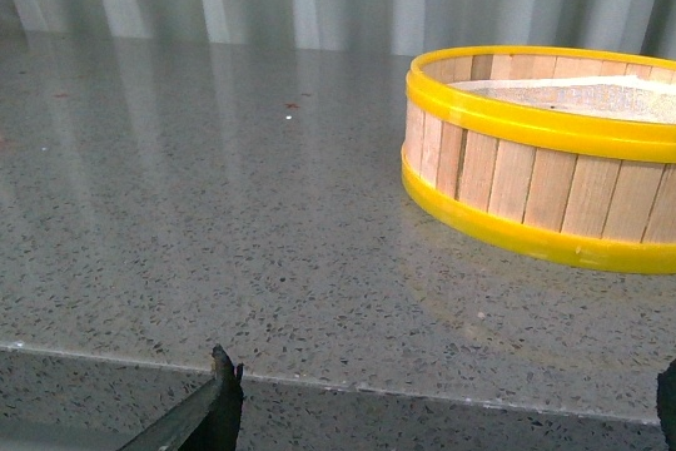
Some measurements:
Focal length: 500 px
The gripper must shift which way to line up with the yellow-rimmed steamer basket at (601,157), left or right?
right

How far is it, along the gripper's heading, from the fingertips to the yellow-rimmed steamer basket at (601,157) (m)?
roughly 0.125 m

